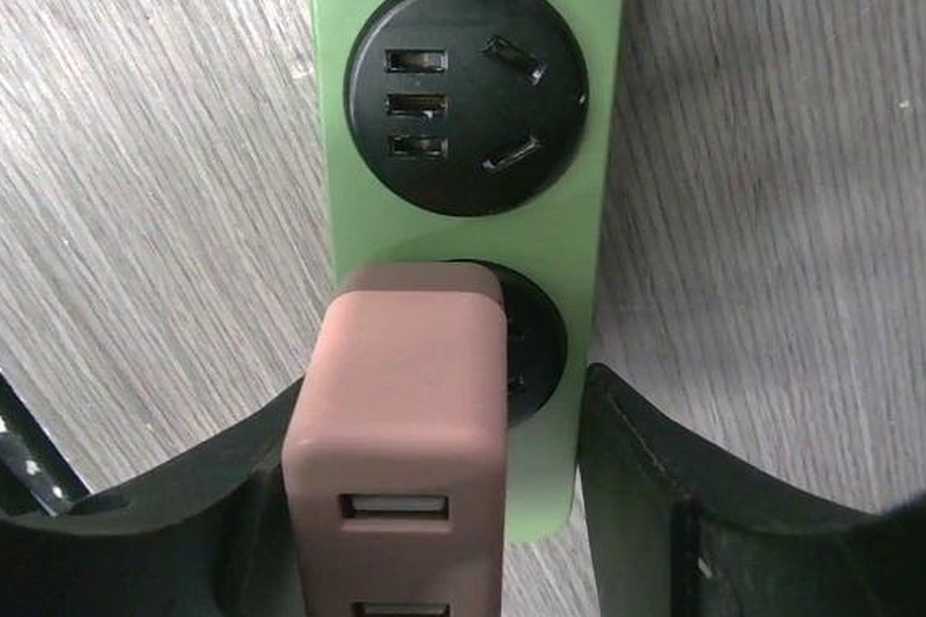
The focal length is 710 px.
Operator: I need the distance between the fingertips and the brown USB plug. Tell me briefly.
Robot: 66 millimeters from the fingertips.
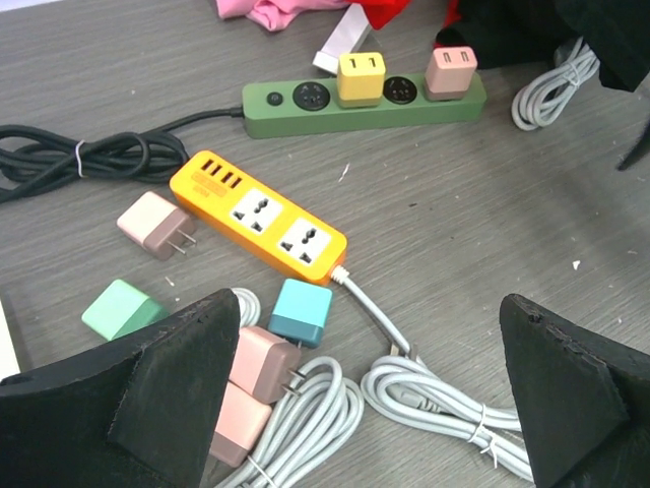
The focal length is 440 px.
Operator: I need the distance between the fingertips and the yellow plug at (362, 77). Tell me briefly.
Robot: 293 millimeters from the fingertips.
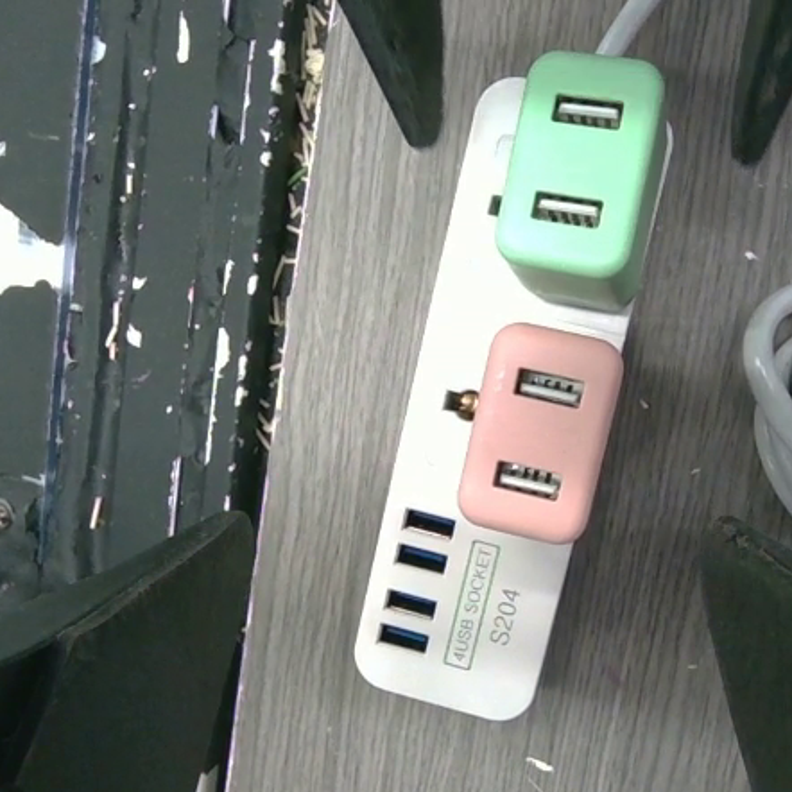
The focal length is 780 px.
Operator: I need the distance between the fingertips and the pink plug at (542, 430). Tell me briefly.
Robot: 24 millimeters from the fingertips.
